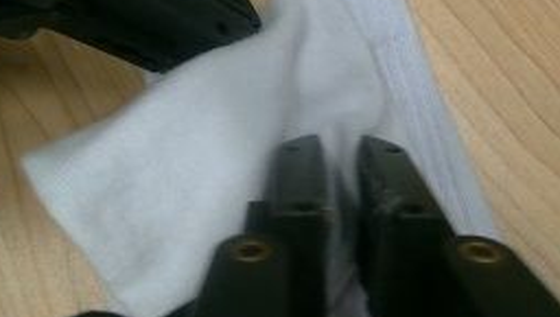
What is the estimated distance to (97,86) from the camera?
5.10 inches

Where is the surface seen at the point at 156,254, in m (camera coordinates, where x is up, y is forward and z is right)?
(-0.017, 0.084, -0.022)

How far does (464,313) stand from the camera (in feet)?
0.191

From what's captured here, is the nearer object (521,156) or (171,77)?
(171,77)

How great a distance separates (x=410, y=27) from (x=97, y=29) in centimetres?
7.7

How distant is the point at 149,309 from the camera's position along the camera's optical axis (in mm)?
83

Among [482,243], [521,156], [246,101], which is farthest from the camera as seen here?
[521,156]

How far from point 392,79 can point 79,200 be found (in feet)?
0.242

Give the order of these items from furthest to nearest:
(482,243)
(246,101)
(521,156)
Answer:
(521,156), (246,101), (482,243)

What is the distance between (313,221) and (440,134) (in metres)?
0.063

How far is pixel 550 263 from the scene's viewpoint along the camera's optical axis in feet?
0.366

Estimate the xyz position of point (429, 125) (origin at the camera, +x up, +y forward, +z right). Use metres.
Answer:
(0.008, 0.117, 0.037)

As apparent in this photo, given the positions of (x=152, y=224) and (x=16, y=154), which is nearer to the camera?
(x=152, y=224)

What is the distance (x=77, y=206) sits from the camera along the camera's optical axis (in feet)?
0.259

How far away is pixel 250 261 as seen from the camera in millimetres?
64

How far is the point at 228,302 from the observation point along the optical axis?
57 mm

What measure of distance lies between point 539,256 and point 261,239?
0.079 metres

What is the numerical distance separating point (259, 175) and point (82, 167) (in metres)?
0.030

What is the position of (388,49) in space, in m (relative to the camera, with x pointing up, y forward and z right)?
(0.027, 0.116, 0.027)

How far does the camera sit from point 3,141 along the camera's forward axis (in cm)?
12.5

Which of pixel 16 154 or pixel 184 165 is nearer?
pixel 184 165

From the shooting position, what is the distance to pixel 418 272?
2.81 inches
